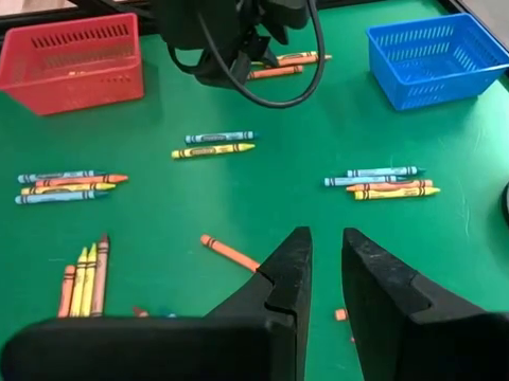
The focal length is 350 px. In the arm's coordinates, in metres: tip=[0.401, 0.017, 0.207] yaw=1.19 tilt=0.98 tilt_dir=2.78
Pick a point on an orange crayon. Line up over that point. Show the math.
Orange crayon: pixel (209, 241)
Spot straight below the gripper: (319, 359)
Error right in the picture ≈ -0.102 m
Error up in the picture ≈ 0.101 m
Picture right, in the arm's axes = (cos(yaw), sin(yaw)) = (cos(1.19), sin(1.19)) = (0.372, 0.928)
Picture up, in the arm's axes = (-sin(yaw), cos(yaw)) = (-0.928, 0.372)
Move = error right × picture right + error up × picture up = -0.102 × (0.372, 0.928) + 0.101 × (-0.928, 0.372) = (-0.132, -0.057) m
New position = tip + move = (0.401, 0.017) + (-0.132, -0.057) = (0.269, -0.040) m
Length of the move = √((-0.132)² + (-0.057)²) = 0.144 m
Already lined up (within 0.02 m)? 0.144 ≥ 0.02, so no
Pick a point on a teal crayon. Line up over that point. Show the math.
Teal crayon: pixel (70, 196)
Spot straight below the gripper: (319, 359)
Error right in the picture ≈ -0.252 m
Error up in the picture ≈ 0.150 m
Picture right, in the arm's axes = (cos(yaw), sin(yaw)) = (cos(1.19), sin(1.19)) = (0.372, 0.928)
Picture up, in the arm's axes = (-sin(yaw), cos(yaw)) = (-0.928, 0.372)
Move = error right × picture right + error up × picture up = -0.252 × (0.372, 0.928) + 0.150 × (-0.928, 0.372) = (-0.233, -0.178) m
New position = tip + move = (0.401, 0.017) + (-0.233, -0.178) = (0.168, -0.161) m
Length of the move = √((-0.233)² + (-0.178)²) = 0.293 m
Already lined up (within 0.02 m)? 0.293 ≥ 0.02, so no
